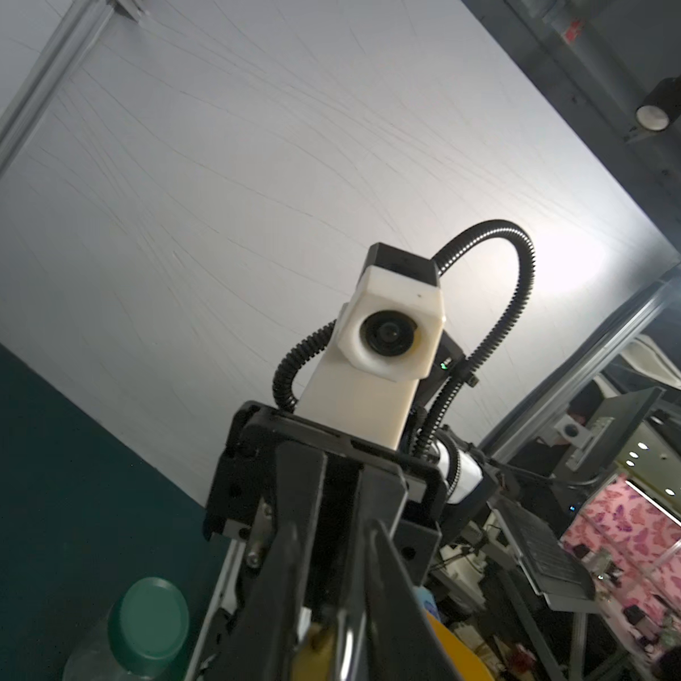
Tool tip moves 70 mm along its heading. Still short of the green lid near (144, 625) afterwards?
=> Yes.
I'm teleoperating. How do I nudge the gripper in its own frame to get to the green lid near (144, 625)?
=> Left: 186 mm / down: 345 mm / forward: 163 mm.
